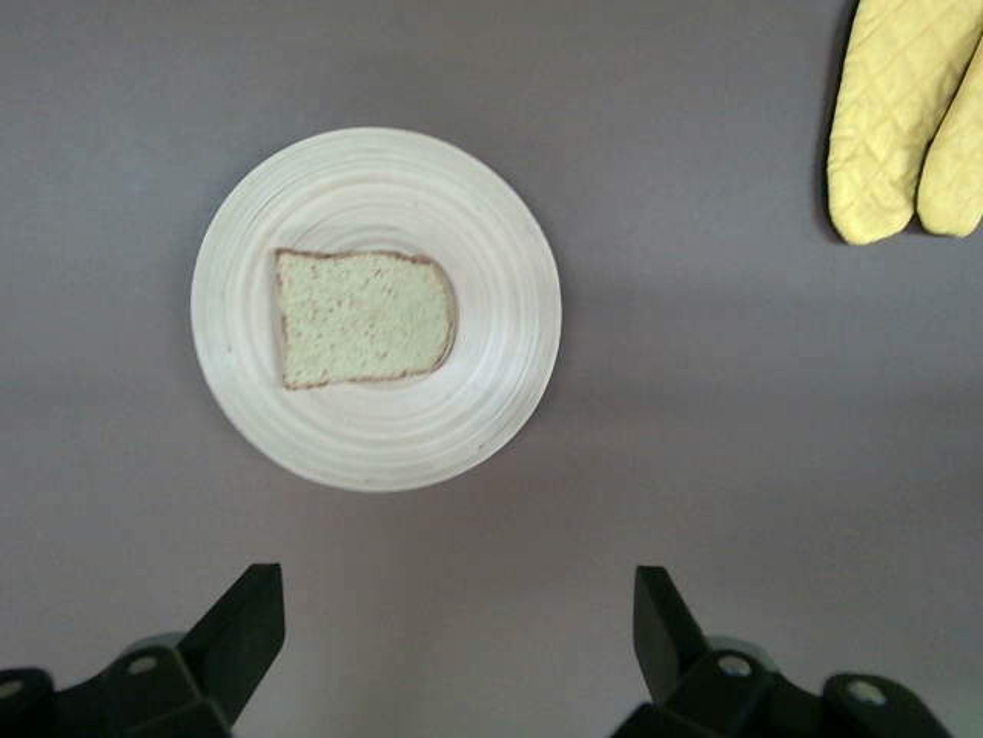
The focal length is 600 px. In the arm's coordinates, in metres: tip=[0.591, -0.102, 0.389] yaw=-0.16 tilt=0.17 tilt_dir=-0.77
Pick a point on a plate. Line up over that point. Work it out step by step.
Plate: pixel (357, 188)
Where the gripper would land: (427, 373)
Gap right in the image: about -0.050 m
Gap up in the image: about 0.156 m
Image right, in the arm's axes = (cos(yaw), sin(yaw)) = (cos(-0.16), sin(-0.16)) = (0.987, -0.159)
Image up, in the arm's axes = (-sin(yaw), cos(yaw)) = (0.159, 0.987)
Move = gap right * image right + gap up * image up = -0.050 * (0.987, -0.159) + 0.156 * (0.159, 0.987) = (-0.025, 0.162) m
Goal = tip + move = (0.591, -0.102) + (-0.025, 0.162) = (0.566, 0.060) m
Distance to move = sqrt((-0.025)^2 + 0.162^2) = 0.164 m
Lined up already (within 0.02 m)? 0.164 >= 0.02, so no
